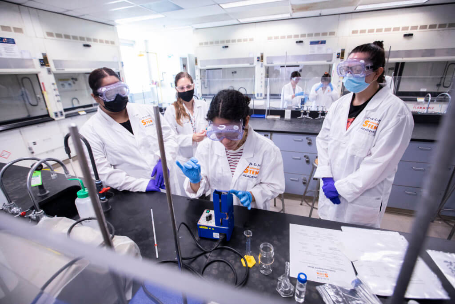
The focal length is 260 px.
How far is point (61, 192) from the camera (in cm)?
121.9
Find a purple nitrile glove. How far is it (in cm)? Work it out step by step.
Location: (330, 190)
Edge pixels: (325, 177), (337, 204)
Apparent span = √((337 − 325)² + (204 − 177)²) = 30 px
Actual span ≈ 14.9 cm
Depth = focal length × actual span / apparent span = 260 × 14.9 / 30 = 129.1 cm
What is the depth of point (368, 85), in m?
1.23
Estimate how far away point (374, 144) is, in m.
1.20
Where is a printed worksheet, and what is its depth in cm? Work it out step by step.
Location: (319, 255)
Edge pixels: (289, 230), (351, 285)
Apparent span = √((351 − 289)² + (285 − 230)²) = 83 px
Actual span ≈ 26.5 cm
Depth = focal length × actual span / apparent span = 260 × 26.5 / 83 = 83.0 cm
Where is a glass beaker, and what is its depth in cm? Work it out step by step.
Location: (265, 258)
Edge pixels: (265, 274), (266, 243)
Apparent span = √((266 − 265)² + (274 − 243)²) = 31 px
Actual span ≈ 9.8 cm
Depth = focal length × actual span / apparent span = 260 × 9.8 / 31 = 82.2 cm
